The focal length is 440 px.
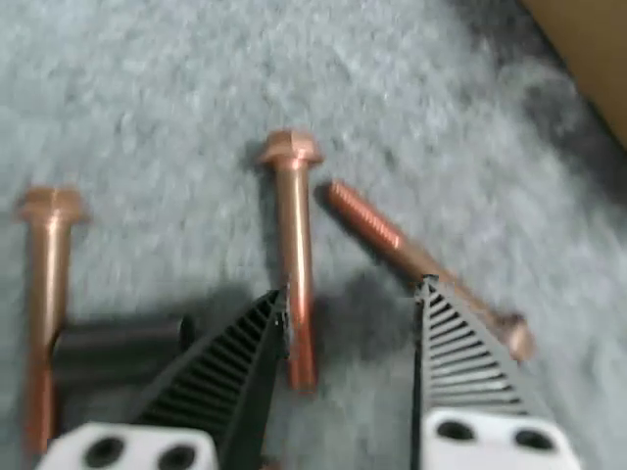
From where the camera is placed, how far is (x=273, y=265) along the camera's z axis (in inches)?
6.62

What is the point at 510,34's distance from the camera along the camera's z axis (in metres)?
0.193

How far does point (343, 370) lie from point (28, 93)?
0.557 ft

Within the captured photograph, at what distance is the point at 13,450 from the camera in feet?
0.500

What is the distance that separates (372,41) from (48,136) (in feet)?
0.460

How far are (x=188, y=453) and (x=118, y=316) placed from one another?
0.107 meters

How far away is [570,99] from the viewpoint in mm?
186

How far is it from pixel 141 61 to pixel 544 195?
0.175 meters

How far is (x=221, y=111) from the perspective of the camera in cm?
18.3

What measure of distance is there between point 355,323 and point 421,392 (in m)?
0.071

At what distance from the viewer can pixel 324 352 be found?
16.1 cm

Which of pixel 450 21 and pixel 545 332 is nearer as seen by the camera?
pixel 545 332

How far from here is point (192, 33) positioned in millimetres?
191

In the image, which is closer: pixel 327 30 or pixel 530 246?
pixel 530 246

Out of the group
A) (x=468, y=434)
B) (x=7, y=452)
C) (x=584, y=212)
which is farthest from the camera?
(x=584, y=212)

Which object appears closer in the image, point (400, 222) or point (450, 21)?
point (400, 222)

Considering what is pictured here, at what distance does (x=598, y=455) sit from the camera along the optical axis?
155 millimetres

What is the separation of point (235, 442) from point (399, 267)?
103 mm

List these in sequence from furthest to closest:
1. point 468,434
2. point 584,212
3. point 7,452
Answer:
point 584,212 > point 7,452 > point 468,434

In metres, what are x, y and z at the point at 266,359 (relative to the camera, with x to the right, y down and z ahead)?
(-0.012, 0.031, 0.109)

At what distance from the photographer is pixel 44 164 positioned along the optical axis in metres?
0.176

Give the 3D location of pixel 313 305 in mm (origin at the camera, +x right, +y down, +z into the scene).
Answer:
(0, 27, 165)

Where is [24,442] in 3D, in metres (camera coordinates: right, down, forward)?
(-0.101, 0.072, 0.153)
